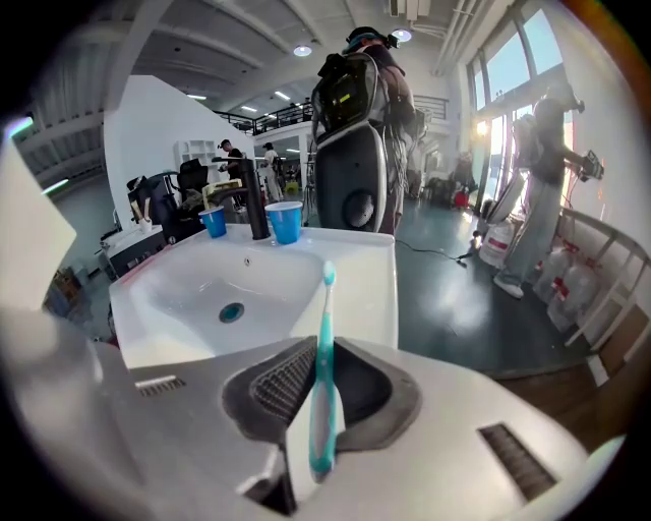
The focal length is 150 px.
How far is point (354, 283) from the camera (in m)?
0.191
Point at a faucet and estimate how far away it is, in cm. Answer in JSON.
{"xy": [251, 185], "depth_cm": 28.5}
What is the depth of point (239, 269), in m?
0.328
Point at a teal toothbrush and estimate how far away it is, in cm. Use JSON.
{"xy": [327, 353], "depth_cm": 9.9}
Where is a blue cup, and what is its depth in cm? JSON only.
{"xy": [283, 214], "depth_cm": 28.1}
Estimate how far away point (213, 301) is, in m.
0.313
